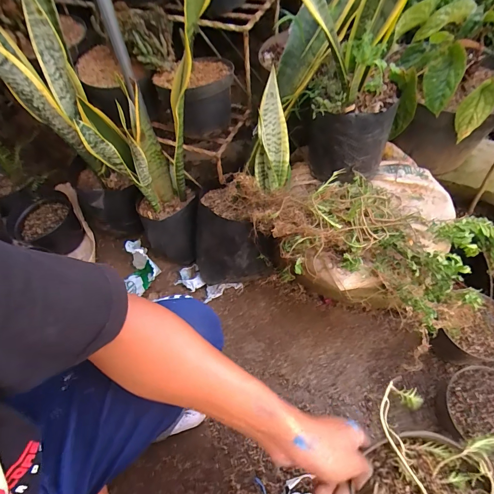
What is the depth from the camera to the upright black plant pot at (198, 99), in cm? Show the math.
Edges: (196, 58), (196, 139)
True span across the view ≈ 18.3 cm
Span in the image = 139 - 58 = 81 px
Focal length ≈ 320 px
Depth = focal length * true span / span in the image = 320 * 18.3 / 81 = 72.3 cm
